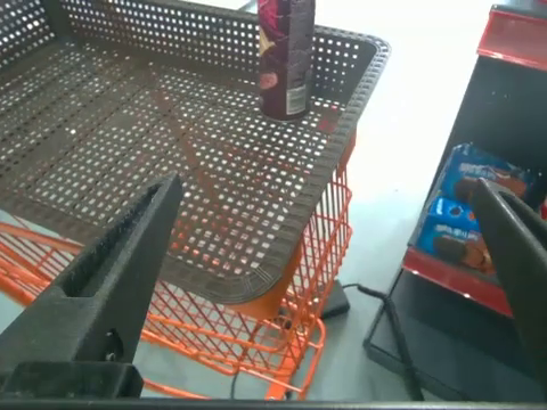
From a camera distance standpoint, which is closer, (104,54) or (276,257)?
(276,257)

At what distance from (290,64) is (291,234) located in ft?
0.68

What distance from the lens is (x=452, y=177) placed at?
25.35 inches

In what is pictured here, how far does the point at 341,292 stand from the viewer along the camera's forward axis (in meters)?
1.03

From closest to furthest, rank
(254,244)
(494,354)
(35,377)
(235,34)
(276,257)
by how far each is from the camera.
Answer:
(35,377), (276,257), (254,244), (235,34), (494,354)

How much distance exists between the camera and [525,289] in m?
0.09

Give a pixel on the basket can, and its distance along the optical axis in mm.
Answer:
(286, 57), 373 mm

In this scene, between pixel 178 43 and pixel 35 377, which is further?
pixel 178 43

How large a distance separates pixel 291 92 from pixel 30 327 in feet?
1.20

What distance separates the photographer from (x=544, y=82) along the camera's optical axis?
55.9cm

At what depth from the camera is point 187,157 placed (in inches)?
16.52

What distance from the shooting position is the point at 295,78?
393mm

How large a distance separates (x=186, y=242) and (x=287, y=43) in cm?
21.3

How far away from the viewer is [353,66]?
43.9 centimetres

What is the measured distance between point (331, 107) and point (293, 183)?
0.14 m

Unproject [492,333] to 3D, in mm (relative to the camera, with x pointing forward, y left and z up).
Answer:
(860, -532, -311)

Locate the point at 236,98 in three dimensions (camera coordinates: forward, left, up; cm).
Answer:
(48.7, 4.7, 13.8)

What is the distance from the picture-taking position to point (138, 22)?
1.752 ft
